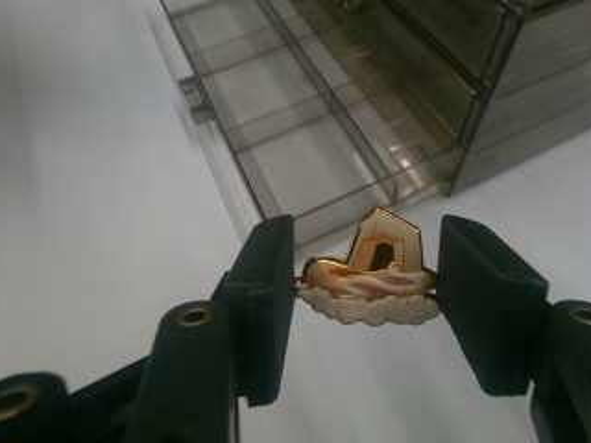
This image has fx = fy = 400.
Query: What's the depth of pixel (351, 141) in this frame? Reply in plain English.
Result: The depth of pixel (351, 141) is 0.234 m.
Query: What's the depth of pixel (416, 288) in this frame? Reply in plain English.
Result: The depth of pixel (416, 288) is 0.086 m.
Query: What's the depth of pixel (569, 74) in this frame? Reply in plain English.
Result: The depth of pixel (569, 74) is 0.162 m.
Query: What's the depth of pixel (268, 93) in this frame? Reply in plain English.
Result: The depth of pixel (268, 93) is 0.259 m.
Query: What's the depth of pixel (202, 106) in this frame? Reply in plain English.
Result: The depth of pixel (202, 106) is 0.230 m.
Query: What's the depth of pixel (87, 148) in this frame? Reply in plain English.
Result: The depth of pixel (87, 148) is 0.246 m.
